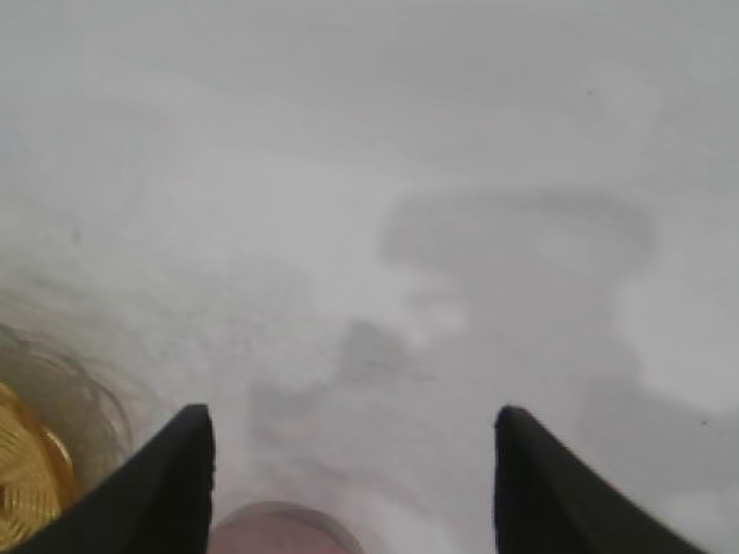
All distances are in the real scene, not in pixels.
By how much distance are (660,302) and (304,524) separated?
133 mm

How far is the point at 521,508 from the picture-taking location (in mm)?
106

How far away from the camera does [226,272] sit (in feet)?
0.821

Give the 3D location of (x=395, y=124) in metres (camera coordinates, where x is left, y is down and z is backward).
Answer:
(-0.009, -0.052, -0.242)

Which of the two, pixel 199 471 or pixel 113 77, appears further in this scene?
pixel 113 77

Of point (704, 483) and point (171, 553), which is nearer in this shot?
point (171, 553)

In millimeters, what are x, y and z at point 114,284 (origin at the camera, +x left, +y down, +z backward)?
(93, 3, -259)

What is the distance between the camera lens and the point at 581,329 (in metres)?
0.225

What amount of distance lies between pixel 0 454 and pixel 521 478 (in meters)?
0.211

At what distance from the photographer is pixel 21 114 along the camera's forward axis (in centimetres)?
27.2

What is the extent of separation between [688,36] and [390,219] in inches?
4.26

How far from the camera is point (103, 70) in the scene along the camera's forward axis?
0.267m

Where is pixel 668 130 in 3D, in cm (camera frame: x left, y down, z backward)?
(-9.3, -4.6, -22.4)

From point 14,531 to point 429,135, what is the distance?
198mm

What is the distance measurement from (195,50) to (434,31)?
0.087 metres

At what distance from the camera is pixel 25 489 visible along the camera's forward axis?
249 mm

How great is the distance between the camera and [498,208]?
0.233 m

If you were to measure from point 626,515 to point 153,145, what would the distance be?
218mm

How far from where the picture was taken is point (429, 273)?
0.236 metres

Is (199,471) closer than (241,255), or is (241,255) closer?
(199,471)

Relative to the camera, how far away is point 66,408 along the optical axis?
259 mm
